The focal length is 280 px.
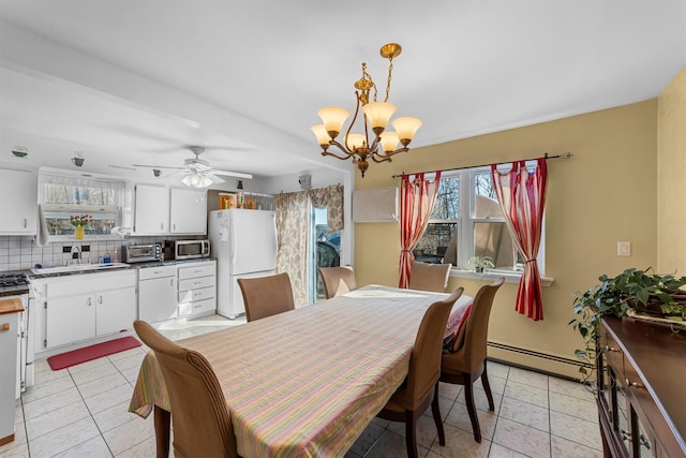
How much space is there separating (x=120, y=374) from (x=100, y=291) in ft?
4.01

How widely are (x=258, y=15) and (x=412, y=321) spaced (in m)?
2.03

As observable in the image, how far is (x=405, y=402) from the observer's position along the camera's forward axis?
57.7 inches

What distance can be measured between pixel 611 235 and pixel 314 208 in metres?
3.65

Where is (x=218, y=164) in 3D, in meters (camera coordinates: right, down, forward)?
(-1.96, -1.01, 4.46)

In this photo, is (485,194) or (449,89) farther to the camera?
(485,194)

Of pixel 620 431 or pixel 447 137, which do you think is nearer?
pixel 620 431

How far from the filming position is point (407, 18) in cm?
145

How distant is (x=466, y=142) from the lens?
3195 millimetres

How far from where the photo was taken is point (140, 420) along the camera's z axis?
82.2 inches

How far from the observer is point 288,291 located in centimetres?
253

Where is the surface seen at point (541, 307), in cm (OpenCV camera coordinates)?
(189, 74, 271)

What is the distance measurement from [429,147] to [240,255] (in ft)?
10.4

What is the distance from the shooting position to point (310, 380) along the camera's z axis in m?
1.22

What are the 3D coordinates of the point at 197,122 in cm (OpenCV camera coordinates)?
(-118, -86, 231)

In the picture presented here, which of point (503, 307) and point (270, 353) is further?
point (503, 307)

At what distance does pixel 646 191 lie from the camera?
91.0 inches

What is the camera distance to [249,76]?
2000mm

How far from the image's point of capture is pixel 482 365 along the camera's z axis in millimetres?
2094

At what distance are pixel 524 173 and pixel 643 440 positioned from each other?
7.75 ft

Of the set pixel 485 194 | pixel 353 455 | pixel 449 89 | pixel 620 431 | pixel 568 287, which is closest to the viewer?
pixel 620 431

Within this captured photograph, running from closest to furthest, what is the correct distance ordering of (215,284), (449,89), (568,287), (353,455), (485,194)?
(353,455)
(449,89)
(568,287)
(485,194)
(215,284)

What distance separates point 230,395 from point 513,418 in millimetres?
2096
